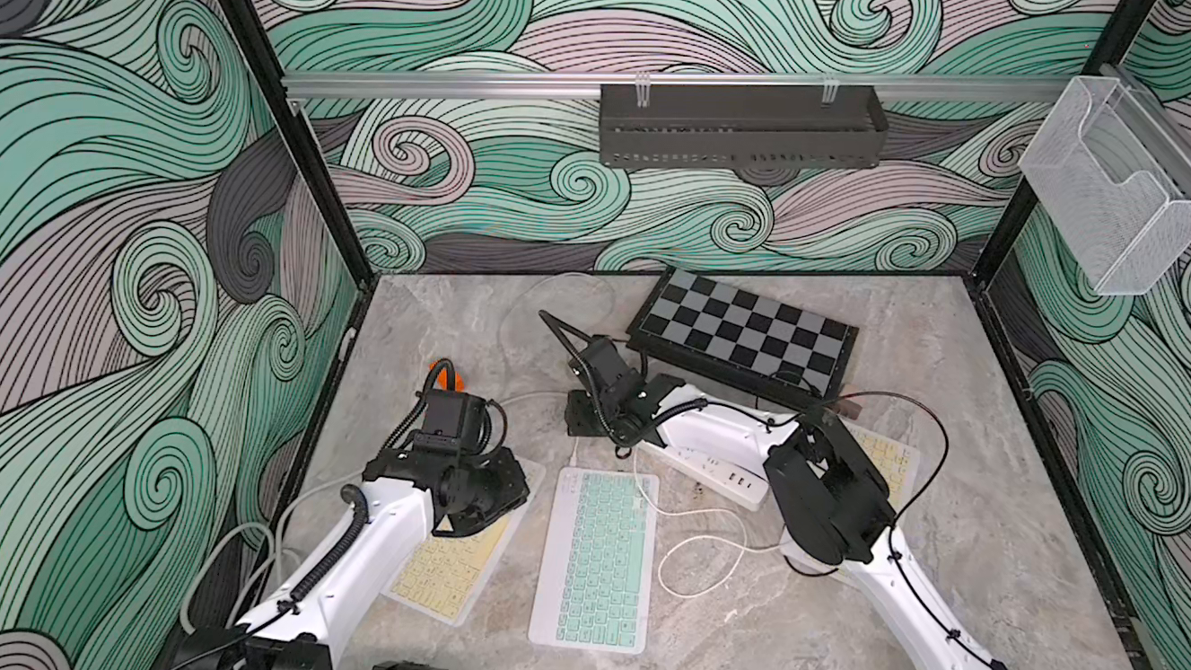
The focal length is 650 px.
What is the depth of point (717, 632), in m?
0.832
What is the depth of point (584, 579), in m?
0.871
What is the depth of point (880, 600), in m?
0.645
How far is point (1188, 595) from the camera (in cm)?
81.9
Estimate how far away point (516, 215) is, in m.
1.193
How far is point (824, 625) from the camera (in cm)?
83.6
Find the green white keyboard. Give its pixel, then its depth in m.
(594, 592), 0.855 m
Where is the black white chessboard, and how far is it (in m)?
(688, 318), 1.121 m
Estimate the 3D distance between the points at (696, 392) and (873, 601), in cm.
28.1
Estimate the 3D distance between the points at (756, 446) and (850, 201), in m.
0.683
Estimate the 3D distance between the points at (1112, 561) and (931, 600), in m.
0.497
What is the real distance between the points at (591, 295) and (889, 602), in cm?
74.8
